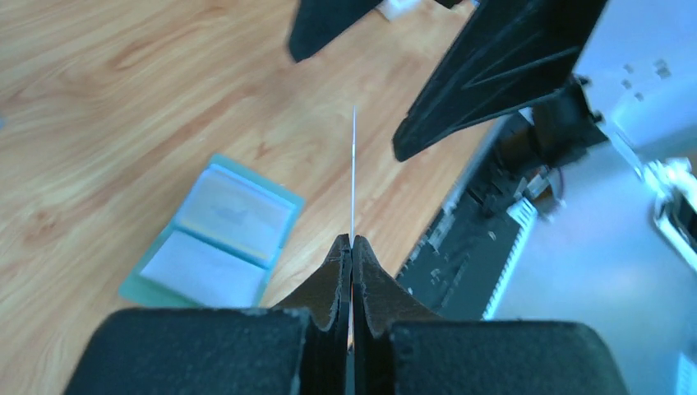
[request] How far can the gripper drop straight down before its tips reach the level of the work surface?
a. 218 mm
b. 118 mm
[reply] a
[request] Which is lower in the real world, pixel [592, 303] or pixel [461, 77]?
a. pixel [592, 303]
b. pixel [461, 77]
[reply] a
